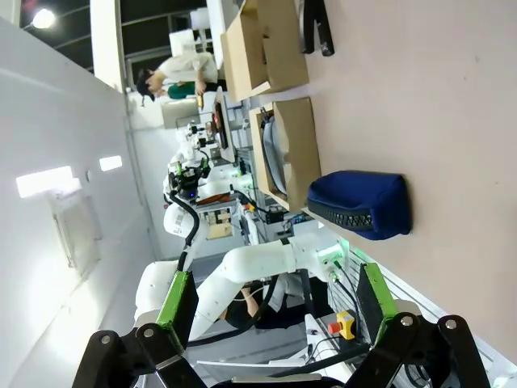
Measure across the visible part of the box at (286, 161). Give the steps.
True size: about 23.8 cm
Edge pixels: (279, 102), (292, 210)
Apparent size = sqrt((292 - 279)^2 + (210 - 102)^2) = 109 px
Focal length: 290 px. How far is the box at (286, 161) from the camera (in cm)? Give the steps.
Distance from the camera = focal length * true size / apparent size = 290 * 23.8 / 109 = 63.3 cm
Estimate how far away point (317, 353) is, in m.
1.030
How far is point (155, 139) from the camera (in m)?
5.522
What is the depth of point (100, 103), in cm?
405.9
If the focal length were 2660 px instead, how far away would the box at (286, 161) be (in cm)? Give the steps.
Distance from the camera = focal length * true size / apparent size = 2660 * 23.8 / 109 = 580.8 cm
